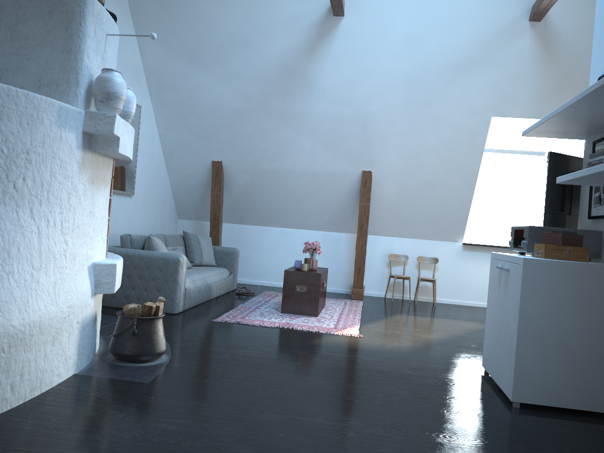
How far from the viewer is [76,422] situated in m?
2.45

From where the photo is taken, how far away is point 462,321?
6.43 meters

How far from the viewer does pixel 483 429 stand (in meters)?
2.78

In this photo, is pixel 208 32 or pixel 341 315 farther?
pixel 208 32

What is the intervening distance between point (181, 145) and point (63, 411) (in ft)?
18.2

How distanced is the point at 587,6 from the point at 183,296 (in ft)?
17.5

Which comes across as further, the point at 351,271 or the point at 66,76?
the point at 351,271

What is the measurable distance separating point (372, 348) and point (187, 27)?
4535 mm

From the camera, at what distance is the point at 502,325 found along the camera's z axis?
3.54 m

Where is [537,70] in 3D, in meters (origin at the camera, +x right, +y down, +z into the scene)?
(2.78, -1.84, 6.18)

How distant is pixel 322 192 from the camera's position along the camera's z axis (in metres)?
7.83

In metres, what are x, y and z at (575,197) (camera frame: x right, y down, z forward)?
(2.12, -0.23, 4.04)

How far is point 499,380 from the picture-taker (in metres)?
3.50

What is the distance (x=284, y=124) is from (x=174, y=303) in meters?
3.06

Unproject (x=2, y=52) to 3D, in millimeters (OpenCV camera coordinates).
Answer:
(-1834, -1062, 3198)

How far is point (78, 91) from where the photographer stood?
10.4 feet

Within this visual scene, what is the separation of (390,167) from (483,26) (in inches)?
85.6

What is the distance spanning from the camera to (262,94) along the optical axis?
6.94 m

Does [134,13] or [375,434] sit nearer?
[375,434]

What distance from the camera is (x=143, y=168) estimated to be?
23.7 feet

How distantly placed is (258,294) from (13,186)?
483 cm

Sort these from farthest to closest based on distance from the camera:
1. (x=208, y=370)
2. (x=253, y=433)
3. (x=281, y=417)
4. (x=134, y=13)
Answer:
(x=134, y=13) > (x=208, y=370) > (x=281, y=417) > (x=253, y=433)

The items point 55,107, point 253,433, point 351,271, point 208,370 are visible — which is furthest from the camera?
point 351,271
